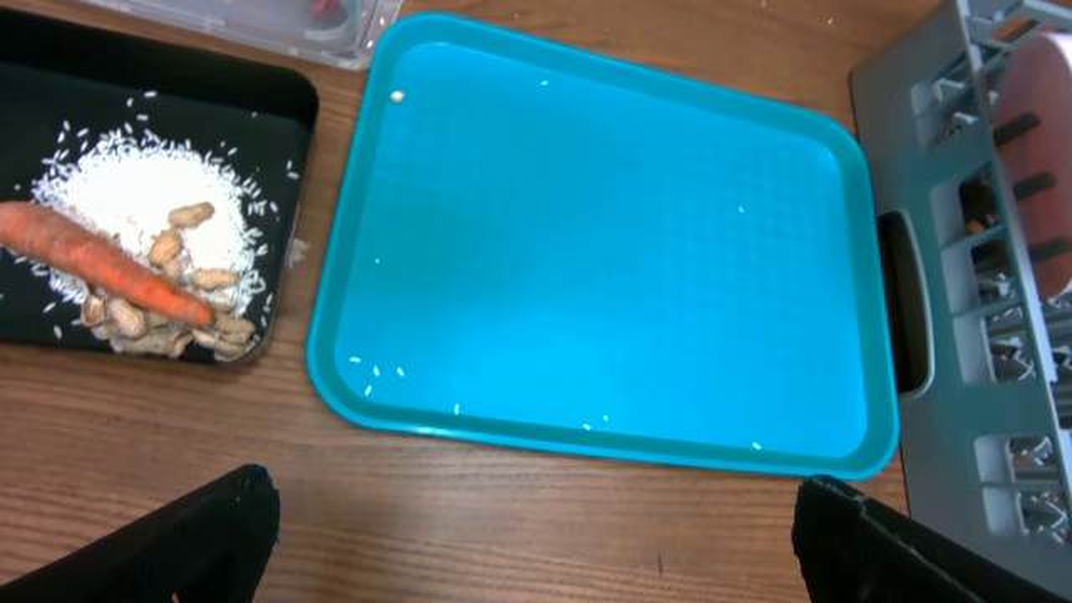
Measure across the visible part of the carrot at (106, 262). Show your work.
Physical size ~ 2.2 cm
Edge pixels: (96, 285), (113, 247)
Apparent size = sqrt((113 - 96)**2 + (285 - 247)**2) = 42 px
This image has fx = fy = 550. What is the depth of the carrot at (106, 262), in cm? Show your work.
Distance = focal length * physical size / apparent size = 550 * 2.2 / 42 = 28.8 cm
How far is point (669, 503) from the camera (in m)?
0.353
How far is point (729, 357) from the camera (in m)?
0.393
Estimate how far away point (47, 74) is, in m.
0.330
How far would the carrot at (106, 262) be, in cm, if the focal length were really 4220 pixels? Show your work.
Distance = focal length * physical size / apparent size = 4220 * 2.2 / 42 = 221.0 cm
